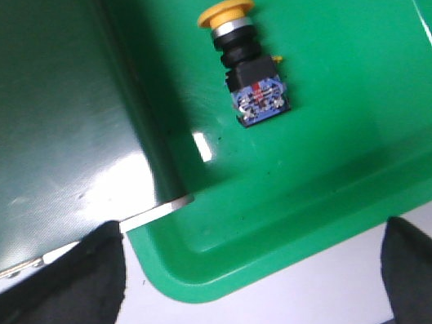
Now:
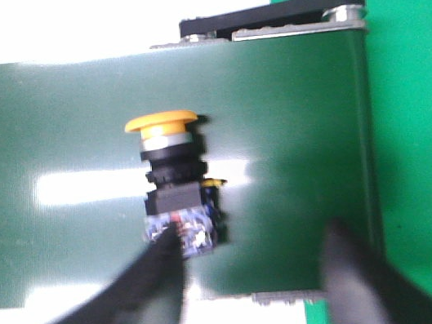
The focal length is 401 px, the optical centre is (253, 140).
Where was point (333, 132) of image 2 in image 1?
[77, 62]
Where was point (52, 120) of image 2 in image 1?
out of view
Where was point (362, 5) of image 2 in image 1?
out of view
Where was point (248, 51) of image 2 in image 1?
out of view
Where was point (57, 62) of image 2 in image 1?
out of view
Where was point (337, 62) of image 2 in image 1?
out of view
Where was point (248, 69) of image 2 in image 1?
out of view
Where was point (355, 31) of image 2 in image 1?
out of view
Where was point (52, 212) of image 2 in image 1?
out of view
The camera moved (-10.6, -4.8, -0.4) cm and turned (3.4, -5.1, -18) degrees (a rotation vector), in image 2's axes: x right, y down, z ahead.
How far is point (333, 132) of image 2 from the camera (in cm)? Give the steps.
Match in image 1: (77, 62)
Lens distortion: small
Corrected for the turn = (77, 62) rotated by (-3.4, 5.1, 18) degrees = (147, 45)
Disparity in x = 147 - 333 = -186 px
Pixels from centre = 147 - 253 = -106 px
Depth = (focal length * move right - pixels from centre * move ahead) / disparity = (401 * (-10.6) - (-106) * (-0.4)) / (-186) = (-4250.6 - 42.4) / (-186) = -4293 / (-186) = 23.1 cm
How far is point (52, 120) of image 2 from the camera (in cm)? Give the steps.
Match in image 1: out of view, so can't triangulate
Depth ≈ 24.1 cm
